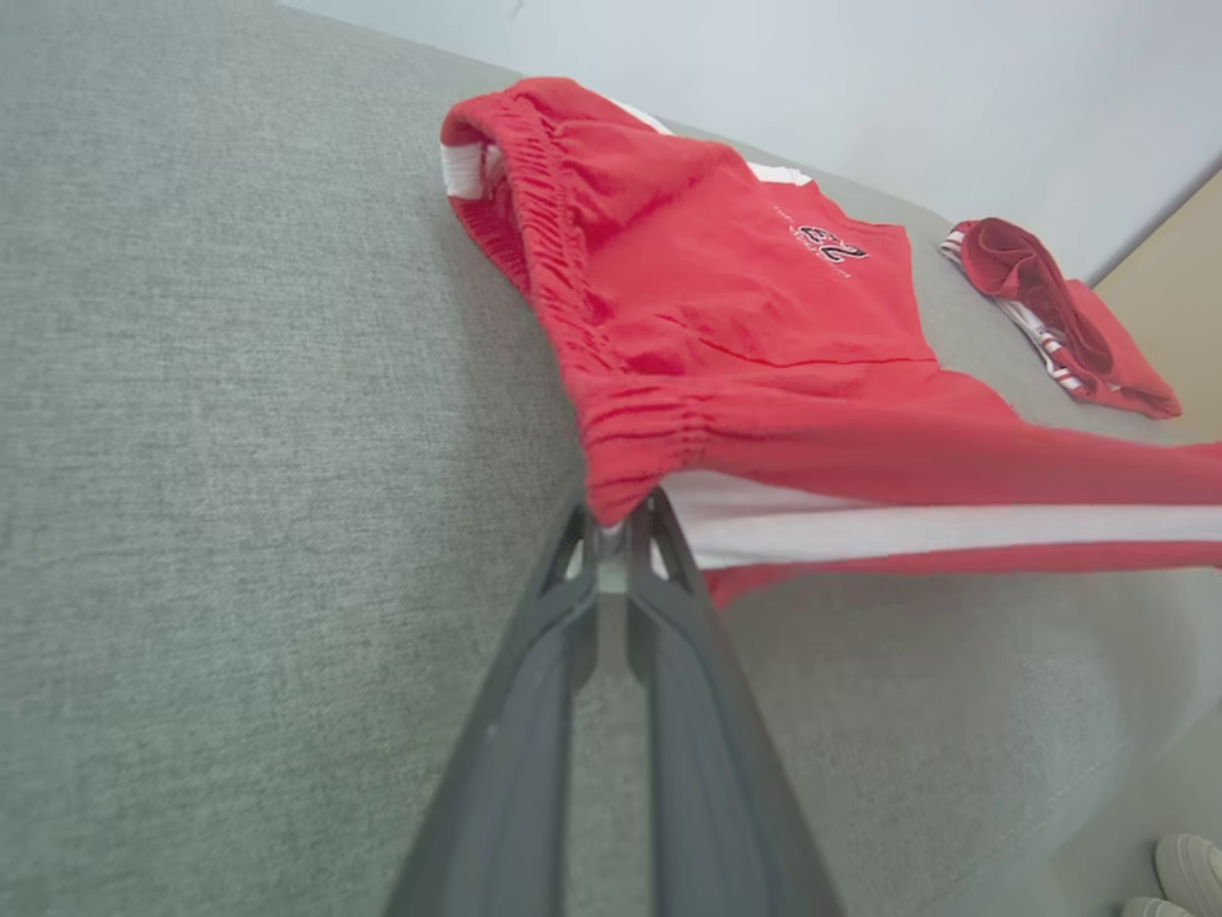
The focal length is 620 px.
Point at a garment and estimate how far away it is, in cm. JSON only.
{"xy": [1097, 367], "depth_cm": 42.1}
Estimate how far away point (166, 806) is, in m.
0.107
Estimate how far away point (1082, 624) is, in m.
0.269
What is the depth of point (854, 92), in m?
0.684
